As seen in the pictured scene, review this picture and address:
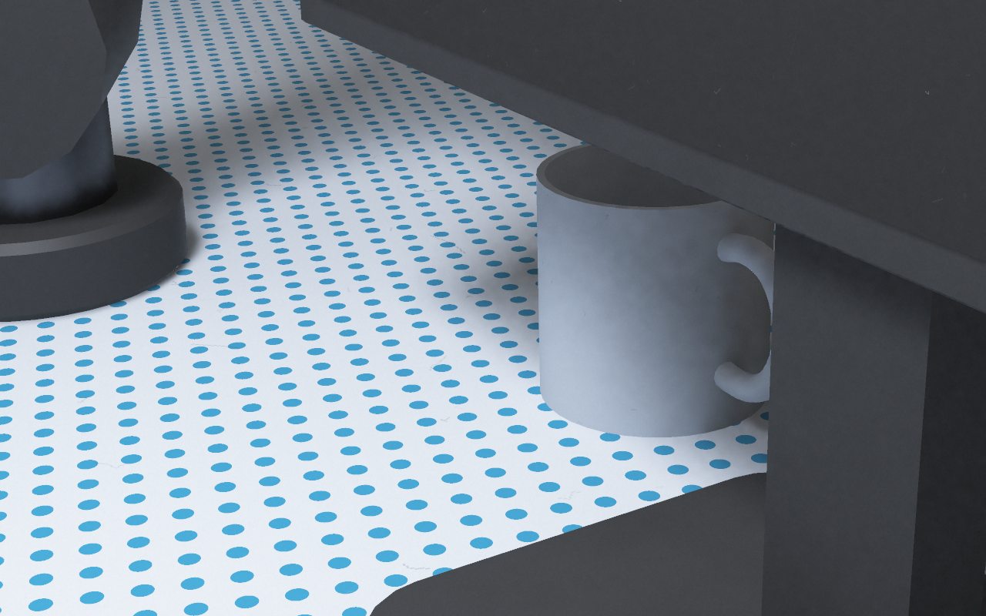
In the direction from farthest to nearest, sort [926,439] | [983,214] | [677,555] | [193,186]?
[193,186], [677,555], [926,439], [983,214]

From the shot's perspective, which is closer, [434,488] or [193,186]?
[434,488]

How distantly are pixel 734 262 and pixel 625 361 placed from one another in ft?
0.169

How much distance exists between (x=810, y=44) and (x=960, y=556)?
132 mm

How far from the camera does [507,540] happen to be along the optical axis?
0.555m

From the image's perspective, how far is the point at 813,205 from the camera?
0.404 m

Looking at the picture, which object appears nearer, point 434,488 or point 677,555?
point 677,555

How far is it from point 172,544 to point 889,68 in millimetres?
294

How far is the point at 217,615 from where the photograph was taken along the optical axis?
51.9 cm

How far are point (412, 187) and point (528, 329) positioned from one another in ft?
0.654

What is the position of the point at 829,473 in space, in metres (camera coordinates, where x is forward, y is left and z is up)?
(0.437, -0.085, -0.042)

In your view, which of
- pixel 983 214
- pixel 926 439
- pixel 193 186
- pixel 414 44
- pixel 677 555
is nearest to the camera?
pixel 983 214

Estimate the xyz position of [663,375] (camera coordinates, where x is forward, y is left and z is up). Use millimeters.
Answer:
(611, -60, -24)

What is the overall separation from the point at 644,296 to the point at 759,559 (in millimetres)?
115

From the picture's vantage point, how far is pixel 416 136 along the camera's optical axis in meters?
0.976

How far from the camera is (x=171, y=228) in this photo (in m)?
0.774

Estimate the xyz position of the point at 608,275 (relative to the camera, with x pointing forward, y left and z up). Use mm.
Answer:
(601, -40, 11)

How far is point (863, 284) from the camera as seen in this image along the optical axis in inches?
16.12

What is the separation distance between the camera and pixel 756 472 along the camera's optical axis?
59.4 centimetres

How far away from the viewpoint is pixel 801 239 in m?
0.426

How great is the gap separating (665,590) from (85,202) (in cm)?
36.7

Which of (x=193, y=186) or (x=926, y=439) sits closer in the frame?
(x=926, y=439)

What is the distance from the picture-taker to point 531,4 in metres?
0.493
